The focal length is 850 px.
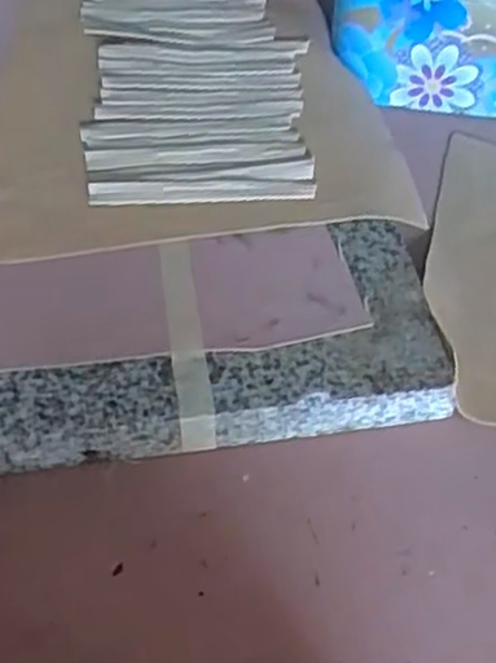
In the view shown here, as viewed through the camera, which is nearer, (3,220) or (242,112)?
(3,220)

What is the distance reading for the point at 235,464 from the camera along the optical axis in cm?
37.0

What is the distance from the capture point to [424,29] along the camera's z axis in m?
0.518

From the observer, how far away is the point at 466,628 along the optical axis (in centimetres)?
31.8

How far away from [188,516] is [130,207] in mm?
169

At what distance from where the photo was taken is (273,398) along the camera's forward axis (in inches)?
14.39

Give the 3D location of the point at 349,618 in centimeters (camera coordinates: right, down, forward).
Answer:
(3.9, 11.1, 32.2)

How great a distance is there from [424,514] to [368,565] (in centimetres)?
3.4

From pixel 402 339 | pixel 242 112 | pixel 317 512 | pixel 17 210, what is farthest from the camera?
pixel 242 112

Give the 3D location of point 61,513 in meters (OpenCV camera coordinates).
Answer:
(-0.076, 0.075, 0.352)

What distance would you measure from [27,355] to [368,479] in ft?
0.511

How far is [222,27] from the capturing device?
0.559 meters

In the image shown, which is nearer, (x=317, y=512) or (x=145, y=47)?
(x=317, y=512)

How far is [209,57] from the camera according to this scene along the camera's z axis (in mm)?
532

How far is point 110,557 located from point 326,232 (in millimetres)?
194

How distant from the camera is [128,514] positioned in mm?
351

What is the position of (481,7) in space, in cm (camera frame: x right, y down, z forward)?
(13.8, -19.2, 50.3)

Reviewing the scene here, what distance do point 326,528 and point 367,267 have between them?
0.137 m

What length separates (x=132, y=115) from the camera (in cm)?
49.3

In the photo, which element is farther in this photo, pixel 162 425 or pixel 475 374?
pixel 475 374

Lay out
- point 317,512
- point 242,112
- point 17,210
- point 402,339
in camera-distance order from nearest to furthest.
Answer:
point 317,512 → point 402,339 → point 17,210 → point 242,112

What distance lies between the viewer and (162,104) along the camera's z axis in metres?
0.501

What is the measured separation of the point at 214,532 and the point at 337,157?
22.6 centimetres
